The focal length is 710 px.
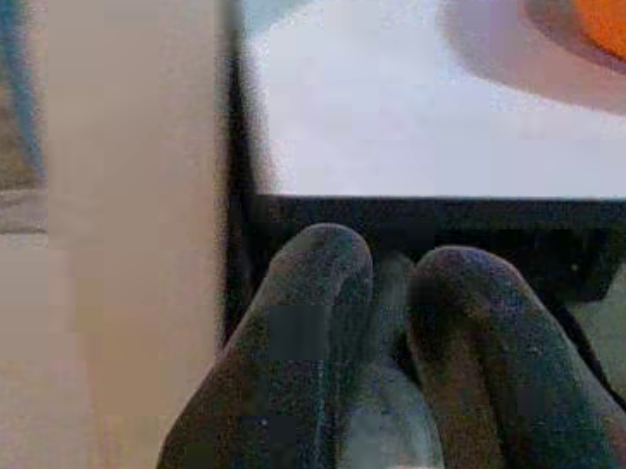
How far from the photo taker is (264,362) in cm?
7.0

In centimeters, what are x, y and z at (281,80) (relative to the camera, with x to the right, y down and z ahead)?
(-1.4, -7.3, 33.4)

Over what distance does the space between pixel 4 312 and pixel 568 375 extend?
17.13 inches

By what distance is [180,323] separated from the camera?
463 millimetres

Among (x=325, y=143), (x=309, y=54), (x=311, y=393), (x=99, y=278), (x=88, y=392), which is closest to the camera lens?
(x=311, y=393)

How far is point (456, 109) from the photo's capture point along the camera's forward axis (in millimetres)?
340

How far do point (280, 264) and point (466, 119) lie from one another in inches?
10.19

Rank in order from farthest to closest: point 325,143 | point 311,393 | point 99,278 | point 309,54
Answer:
point 99,278 > point 309,54 > point 325,143 > point 311,393

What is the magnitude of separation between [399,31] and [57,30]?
0.189 metres

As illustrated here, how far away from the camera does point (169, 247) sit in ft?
1.376

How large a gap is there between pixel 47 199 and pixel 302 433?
1.169 ft

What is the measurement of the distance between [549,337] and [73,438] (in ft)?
1.711

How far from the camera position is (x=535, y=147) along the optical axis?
321mm

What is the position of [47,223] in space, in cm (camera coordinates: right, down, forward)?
(-15.0, -0.6, 40.1)

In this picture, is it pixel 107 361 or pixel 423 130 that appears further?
pixel 107 361

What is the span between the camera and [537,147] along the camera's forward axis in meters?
0.321

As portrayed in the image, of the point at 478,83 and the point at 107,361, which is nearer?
the point at 478,83

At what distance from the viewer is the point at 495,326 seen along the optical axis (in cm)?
7.5

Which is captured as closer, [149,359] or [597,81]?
[597,81]

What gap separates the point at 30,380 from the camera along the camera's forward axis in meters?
0.484

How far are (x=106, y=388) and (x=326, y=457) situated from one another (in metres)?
0.469

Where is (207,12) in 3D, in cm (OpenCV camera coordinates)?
(-4.9, -10.4, 33.1)

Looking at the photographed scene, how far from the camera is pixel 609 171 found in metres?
0.312
